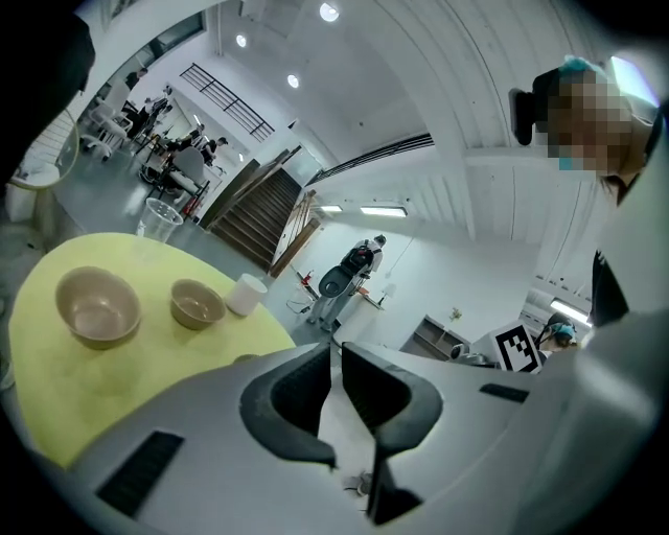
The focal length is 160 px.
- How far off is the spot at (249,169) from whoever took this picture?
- Roughly 194 cm.
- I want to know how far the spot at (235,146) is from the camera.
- The depth is 446 cm.
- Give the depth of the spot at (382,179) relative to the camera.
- Around 235 cm.
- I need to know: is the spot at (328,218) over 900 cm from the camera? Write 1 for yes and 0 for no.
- 0
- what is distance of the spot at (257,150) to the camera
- Roughly 190 cm from the viewpoint.
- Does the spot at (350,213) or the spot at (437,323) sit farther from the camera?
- The spot at (350,213) is further.
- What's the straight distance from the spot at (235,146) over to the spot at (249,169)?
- roughly 460 cm
